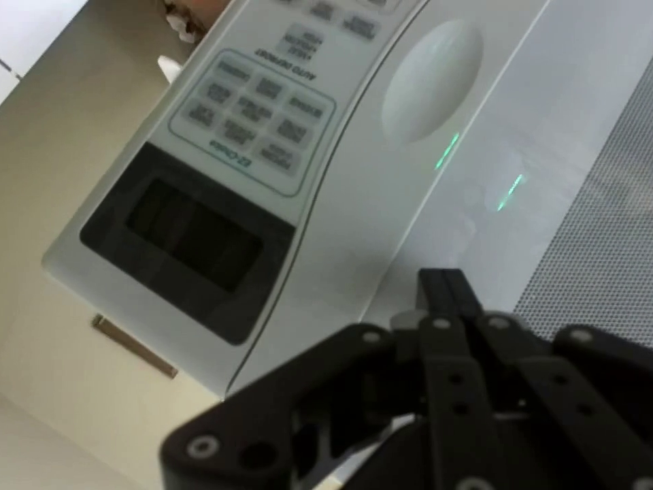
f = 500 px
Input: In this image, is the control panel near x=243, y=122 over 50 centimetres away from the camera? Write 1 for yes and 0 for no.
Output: 0
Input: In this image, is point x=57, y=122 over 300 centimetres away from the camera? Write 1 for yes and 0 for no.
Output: 0
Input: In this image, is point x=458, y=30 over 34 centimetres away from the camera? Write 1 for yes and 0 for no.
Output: 0
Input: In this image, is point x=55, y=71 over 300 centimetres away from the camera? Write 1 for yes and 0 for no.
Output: 0
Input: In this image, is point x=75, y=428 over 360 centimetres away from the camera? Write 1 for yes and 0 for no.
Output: 0
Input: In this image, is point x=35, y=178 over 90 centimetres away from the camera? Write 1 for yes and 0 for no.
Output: 1
